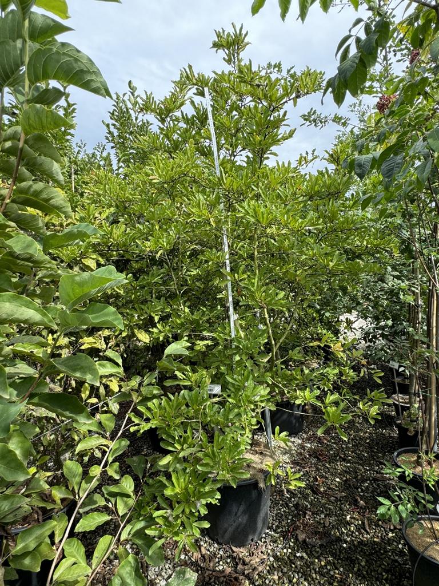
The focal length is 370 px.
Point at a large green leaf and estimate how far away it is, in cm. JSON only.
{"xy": [66, 68], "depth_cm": 74.6}
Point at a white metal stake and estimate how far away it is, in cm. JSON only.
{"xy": [224, 248], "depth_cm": 167.3}
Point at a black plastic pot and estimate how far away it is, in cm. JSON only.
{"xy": [239, 513], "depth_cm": 172.8}
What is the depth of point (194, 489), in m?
1.146
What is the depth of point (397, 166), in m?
1.087
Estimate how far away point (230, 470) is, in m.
1.215
